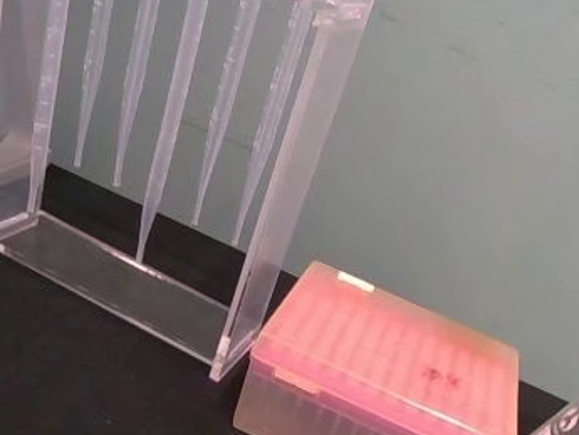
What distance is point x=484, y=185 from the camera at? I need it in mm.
Approximately 660 mm
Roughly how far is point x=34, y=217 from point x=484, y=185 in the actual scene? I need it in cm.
Approximately 44.5 cm
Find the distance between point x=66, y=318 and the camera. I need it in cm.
Approximately 32.5 cm
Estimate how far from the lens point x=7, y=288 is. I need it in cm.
Approximately 33.3 cm
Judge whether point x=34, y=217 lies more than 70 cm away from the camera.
No
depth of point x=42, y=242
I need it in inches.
Approximately 14.3 in
